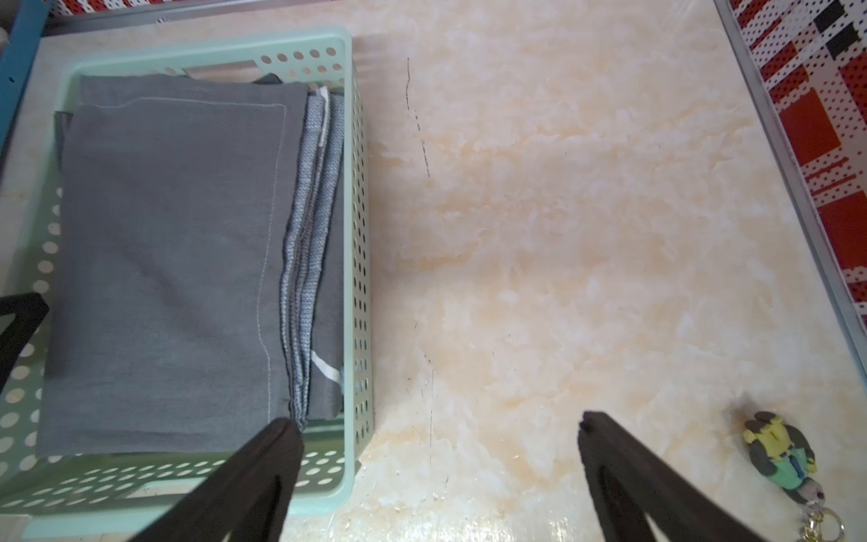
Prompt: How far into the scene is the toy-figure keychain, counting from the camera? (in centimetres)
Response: 22.4 centimeters

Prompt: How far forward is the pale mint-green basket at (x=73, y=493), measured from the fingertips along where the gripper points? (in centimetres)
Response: 4.1 centimeters

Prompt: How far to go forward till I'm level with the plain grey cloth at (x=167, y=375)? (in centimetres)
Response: 8.3 centimeters

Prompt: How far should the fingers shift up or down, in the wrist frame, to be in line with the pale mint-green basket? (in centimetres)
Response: down by 10.3 centimeters

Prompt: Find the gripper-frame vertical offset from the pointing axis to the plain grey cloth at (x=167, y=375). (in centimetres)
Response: down by 5.8 centimeters

